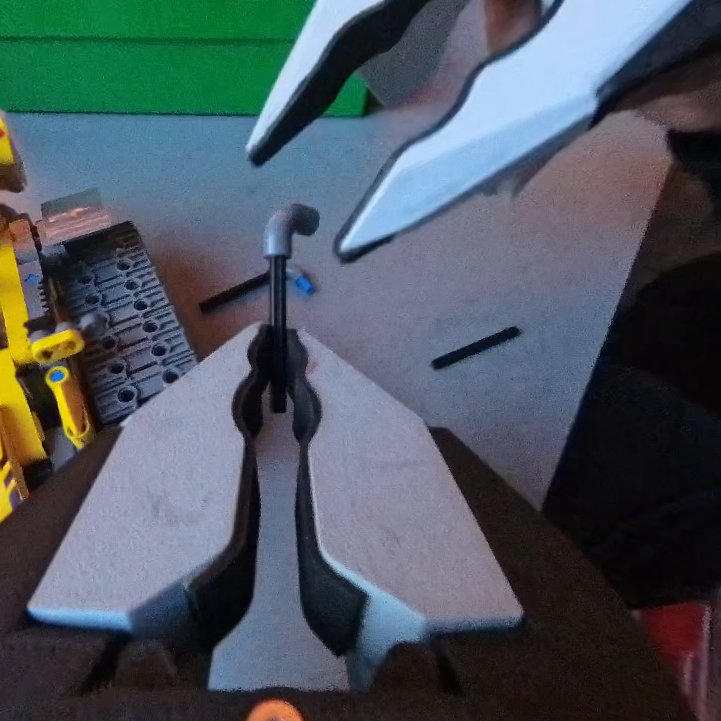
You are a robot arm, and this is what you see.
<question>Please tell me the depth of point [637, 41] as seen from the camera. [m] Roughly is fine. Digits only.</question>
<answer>0.12</answer>
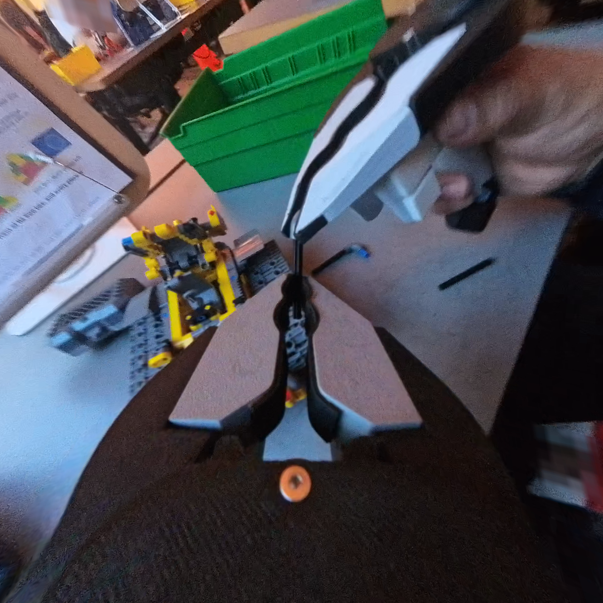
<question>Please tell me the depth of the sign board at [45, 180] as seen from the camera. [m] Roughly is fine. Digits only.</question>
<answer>0.30</answer>
